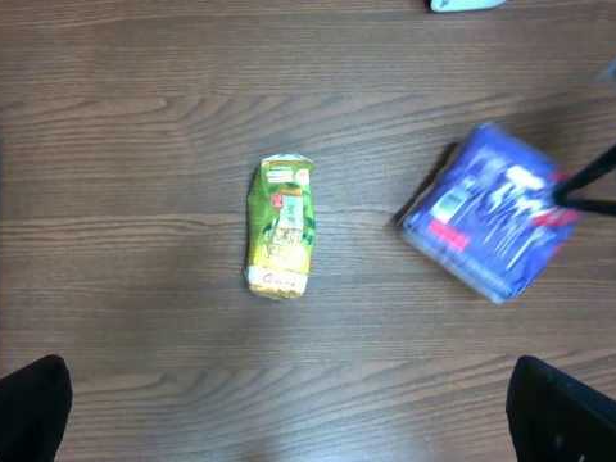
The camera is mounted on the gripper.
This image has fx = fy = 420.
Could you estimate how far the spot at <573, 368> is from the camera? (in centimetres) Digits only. 46.3
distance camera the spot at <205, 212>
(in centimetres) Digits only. 42.7
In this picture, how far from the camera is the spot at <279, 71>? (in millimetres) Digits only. 443
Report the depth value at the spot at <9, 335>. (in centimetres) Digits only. 40.0
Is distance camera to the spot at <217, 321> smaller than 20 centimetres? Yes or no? no
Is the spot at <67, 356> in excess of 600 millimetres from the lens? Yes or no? no
